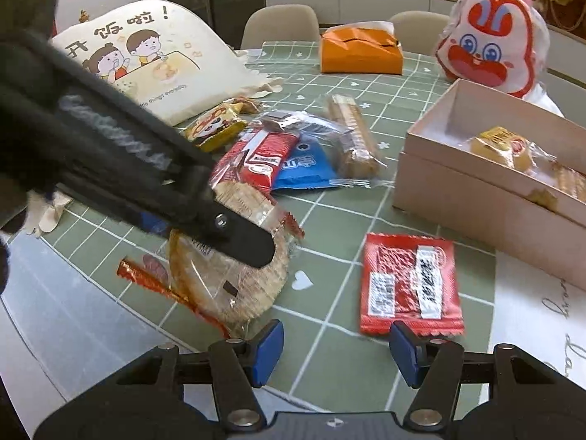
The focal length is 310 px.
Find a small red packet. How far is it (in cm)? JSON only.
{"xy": [408, 284], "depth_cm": 18.7}
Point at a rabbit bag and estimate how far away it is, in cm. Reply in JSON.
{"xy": [489, 43], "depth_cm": 38.5}
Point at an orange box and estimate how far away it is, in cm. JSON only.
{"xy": [361, 52], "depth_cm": 47.2}
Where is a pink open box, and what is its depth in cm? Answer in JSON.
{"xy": [517, 205], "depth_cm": 18.5}
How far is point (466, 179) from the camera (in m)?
0.197
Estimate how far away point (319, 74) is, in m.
0.495
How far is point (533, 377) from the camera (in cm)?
6.8
